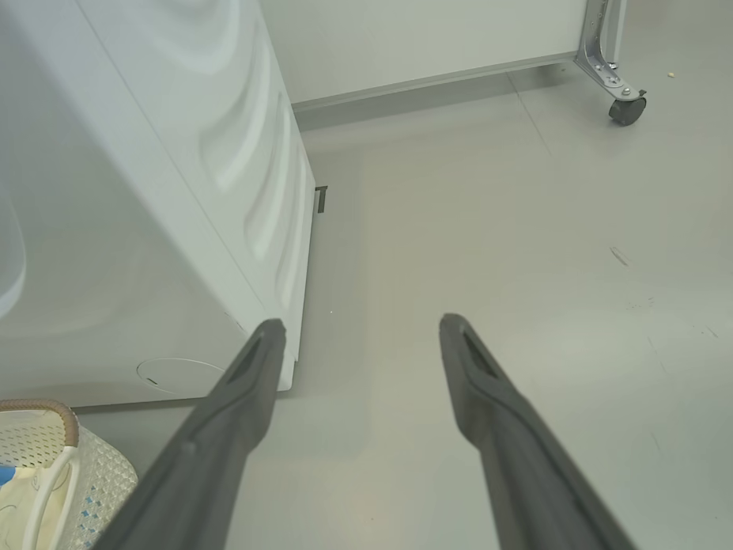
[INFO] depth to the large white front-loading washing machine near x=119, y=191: 24 centimeters
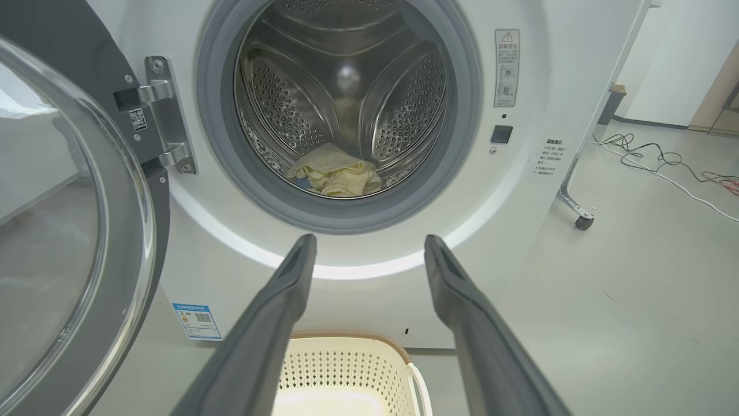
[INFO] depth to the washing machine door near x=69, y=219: 21 centimeters
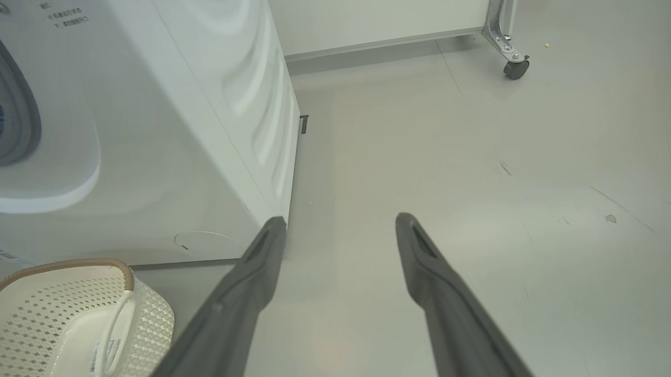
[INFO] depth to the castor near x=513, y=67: 72 centimeters
